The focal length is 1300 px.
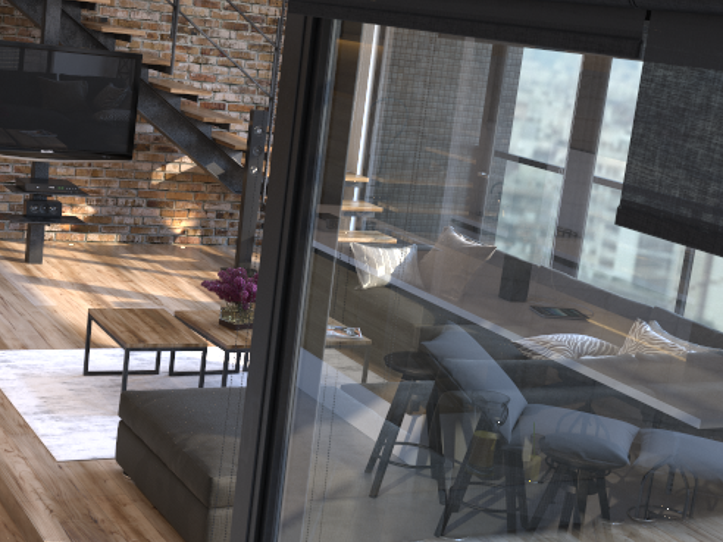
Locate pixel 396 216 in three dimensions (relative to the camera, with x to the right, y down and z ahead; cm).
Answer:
(7, -11, 275)

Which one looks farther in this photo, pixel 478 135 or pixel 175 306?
pixel 175 306

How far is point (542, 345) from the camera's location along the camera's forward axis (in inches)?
90.8

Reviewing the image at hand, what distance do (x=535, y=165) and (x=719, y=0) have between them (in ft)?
2.05

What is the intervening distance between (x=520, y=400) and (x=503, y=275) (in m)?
0.23

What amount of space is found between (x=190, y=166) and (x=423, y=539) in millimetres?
7891

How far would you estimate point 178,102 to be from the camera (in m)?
9.54

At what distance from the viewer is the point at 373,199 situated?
2.84 m

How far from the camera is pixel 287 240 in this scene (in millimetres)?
3133

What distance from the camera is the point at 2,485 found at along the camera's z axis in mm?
5122

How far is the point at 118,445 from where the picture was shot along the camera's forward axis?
17.4 feet

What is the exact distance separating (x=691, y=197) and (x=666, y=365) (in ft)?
1.02

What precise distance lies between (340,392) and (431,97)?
730mm

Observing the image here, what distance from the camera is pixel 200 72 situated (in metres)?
10.1

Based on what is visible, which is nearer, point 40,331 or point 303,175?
point 303,175

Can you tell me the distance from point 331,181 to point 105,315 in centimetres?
364

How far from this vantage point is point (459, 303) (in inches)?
100

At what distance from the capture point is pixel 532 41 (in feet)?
7.13

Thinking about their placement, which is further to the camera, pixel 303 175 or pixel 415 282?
pixel 303 175

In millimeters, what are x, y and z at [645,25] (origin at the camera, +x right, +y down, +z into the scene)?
(452, -390, 2082)

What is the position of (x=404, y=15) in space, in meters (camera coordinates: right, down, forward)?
(0.08, -0.50, 2.53)

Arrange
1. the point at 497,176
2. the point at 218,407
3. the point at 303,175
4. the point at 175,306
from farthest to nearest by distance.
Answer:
1. the point at 175,306
2. the point at 218,407
3. the point at 303,175
4. the point at 497,176

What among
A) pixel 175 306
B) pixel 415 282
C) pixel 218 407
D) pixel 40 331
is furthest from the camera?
pixel 175 306
